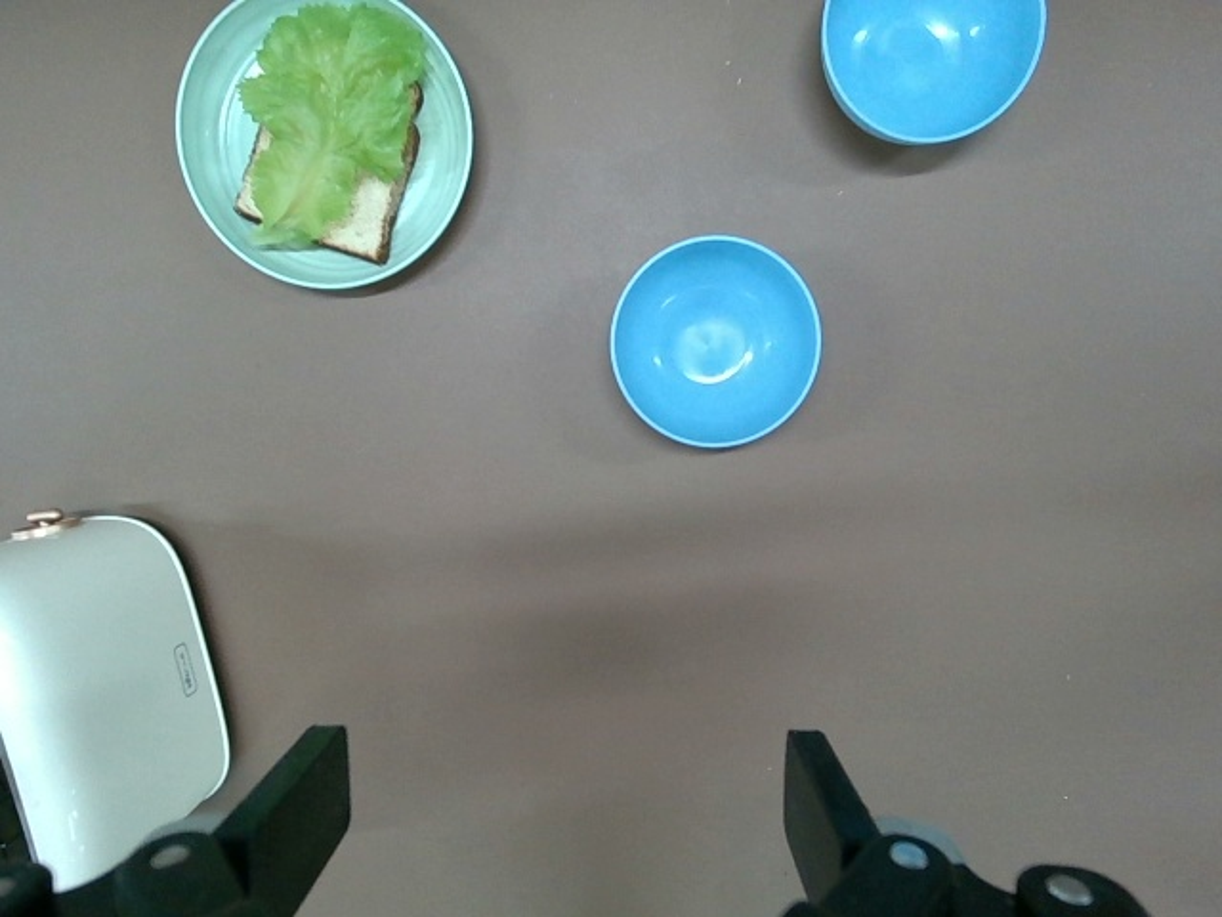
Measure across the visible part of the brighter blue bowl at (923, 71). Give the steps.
Physical span ≈ 12.4 cm
Opposite edges: (825, 72), (1032, 72)
Apparent span = 1032 - 825 = 207 px
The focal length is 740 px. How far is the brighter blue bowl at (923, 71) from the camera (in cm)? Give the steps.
Distance from the camera = focal length × physical span / apparent span = 740 × 12.4 / 207 = 44.3 cm
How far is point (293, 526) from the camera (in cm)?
55.0
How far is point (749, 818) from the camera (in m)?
0.57
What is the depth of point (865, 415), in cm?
52.8
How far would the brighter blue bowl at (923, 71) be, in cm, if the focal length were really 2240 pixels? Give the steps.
Distance from the camera = focal length × physical span / apparent span = 2240 × 12.4 / 207 = 134.2 cm
